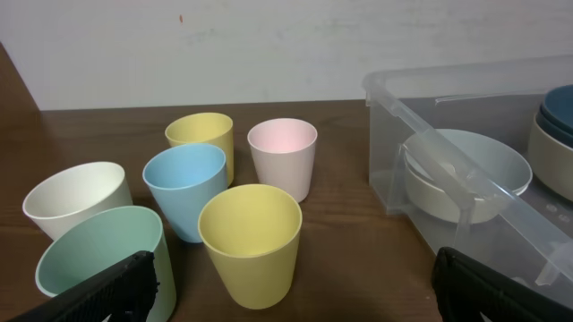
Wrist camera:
**What is the forward (approach-axis) distance from the jaw tips to the small white bowl seen at 498,159?**
8.0 in

**What's the sideways correction so the jaws line up with the container seen at 480,98?**
right 9.1 in

**does the gripper need to shift right to line up with the green cup seen at 122,232**
no

**Determine the left-right offset of the yellow cup seen at 252,216 from the fingertips.**
left 1.2 in

**Looking down the gripper's axis, how far ahead of the tips is the green cup seen at 122,232?**
4.4 in

**Distance the end effector must still advance to draw level with the yellow cup seen at 252,216?**
5.3 in

**how far do I still have to push forward to be even with the blue bowl seen at 558,102**
9.3 in

**How far ahead, along the approach direction, is the container seen at 480,98 from the gripper fingers?**
10.8 in

